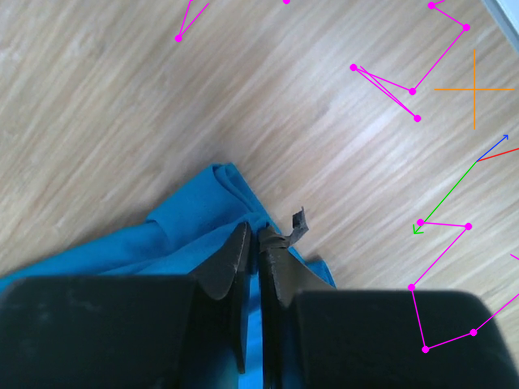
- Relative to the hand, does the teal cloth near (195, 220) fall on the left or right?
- Left
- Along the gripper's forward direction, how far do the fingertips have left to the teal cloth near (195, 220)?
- 0.020 metres
